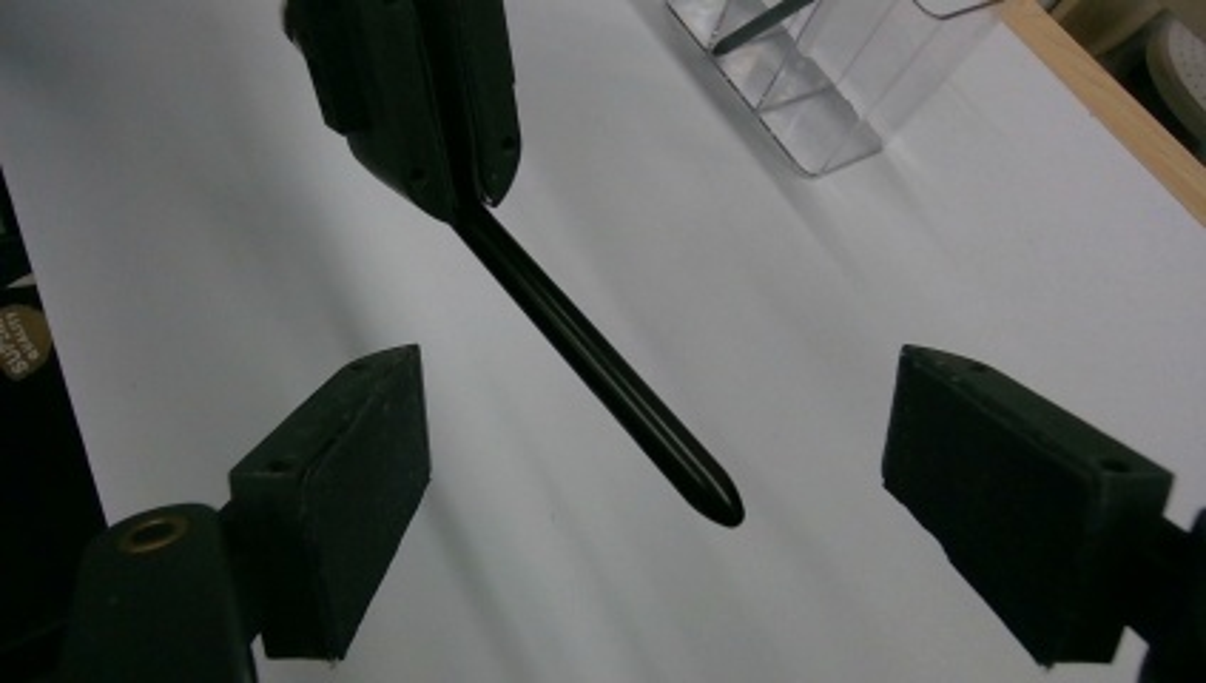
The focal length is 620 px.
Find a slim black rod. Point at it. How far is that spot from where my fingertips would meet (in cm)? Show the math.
Where the fingertips would meet: at (650, 377), depth ≈ 11.2 cm
Slim black rod: at (675, 451), depth ≈ 9.3 cm
Forward = object depth − fingertip depth = 9.3 − 11.2 = -1.9 cm
Right of the fingertips ≈ 0.2 cm
Down from the fingertips ≈ 1.0 cm
Distance = √(forward² + right² + down²) = √((-1.9)² + 0.2² + 1.0²) = 2.2 cm
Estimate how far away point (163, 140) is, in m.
0.221
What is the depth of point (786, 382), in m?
0.237
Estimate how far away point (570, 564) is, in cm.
19.1
